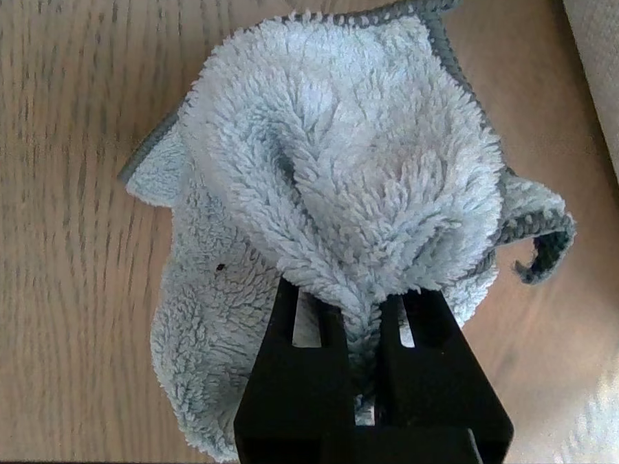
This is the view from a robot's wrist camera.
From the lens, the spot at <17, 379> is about 20.9 centimetres away.
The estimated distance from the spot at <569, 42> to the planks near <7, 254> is 32.0 centimetres.
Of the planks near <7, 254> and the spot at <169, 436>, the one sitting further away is the spot at <169, 436>.
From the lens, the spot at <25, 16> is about 17.6 centimetres away.
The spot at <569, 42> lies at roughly 26.6 centimetres from the camera.
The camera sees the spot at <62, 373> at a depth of 21.6 centimetres.
